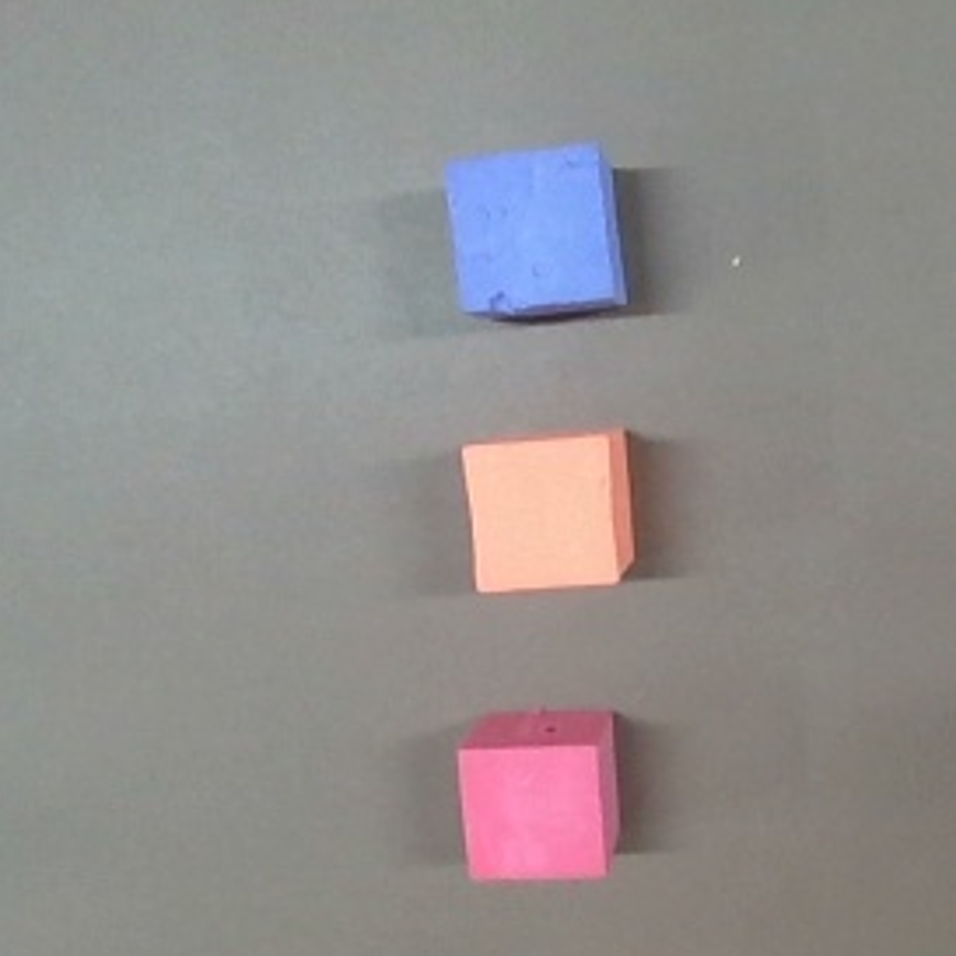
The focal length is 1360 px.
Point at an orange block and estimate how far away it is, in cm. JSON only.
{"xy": [548, 513], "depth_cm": 55.1}
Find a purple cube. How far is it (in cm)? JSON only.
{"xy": [534, 232], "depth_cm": 53.1}
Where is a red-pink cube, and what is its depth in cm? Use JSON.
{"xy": [537, 800], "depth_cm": 58.0}
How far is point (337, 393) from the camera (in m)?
0.607
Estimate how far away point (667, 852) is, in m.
0.642
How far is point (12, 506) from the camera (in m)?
0.624
